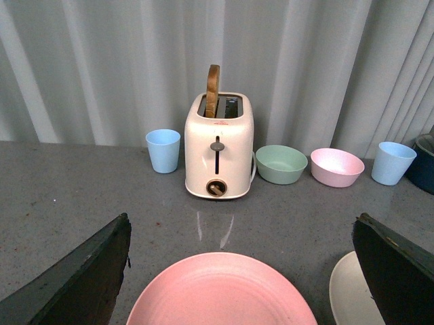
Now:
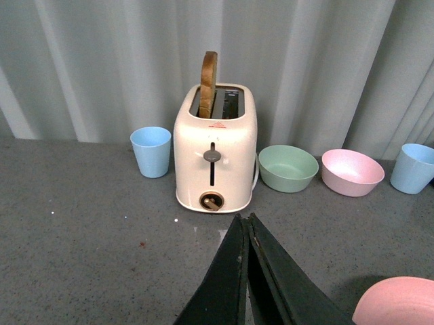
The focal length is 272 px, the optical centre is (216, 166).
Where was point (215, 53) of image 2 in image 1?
[218, 66]
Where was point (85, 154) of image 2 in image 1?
[103, 155]
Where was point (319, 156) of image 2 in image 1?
[309, 154]
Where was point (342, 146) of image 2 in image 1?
[329, 146]
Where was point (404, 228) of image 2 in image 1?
[381, 211]
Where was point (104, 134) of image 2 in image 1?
[119, 138]
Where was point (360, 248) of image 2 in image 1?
[343, 226]
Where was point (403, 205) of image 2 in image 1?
[381, 194]
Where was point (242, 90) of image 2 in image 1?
[240, 97]
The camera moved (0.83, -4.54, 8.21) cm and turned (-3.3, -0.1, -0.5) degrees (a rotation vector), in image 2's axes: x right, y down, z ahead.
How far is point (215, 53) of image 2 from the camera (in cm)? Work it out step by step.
Same point in image 1: (218, 66)
Lens distortion: small
With the camera's turn undone = (218, 66) rotated by (3.3, 0.1, 0.5) degrees = (219, 48)
Parallax in y = 48 − 53 = -5 px, too small to triangulate
Depth ≈ 44.5 cm
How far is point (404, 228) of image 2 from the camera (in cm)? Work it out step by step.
Same point in image 1: (381, 211)
Lens distortion: small
With the camera's turn undone = (381, 211) rotated by (3.3, 0.1, 0.5) degrees = (380, 197)
Parallax in y = 197 − 228 = -31 px
Pixels from centre = 197 − 166 = 31 px
Depth = (focal length × move down − pixels from centre × move ahead) ÷ parallax = (272 × (-4.54) − 31 × 8.21) ÷ (-31) = (-1234.88 − 254.51) ÷ (-31) = -1489.39 ÷ (-31) = 48.0 cm
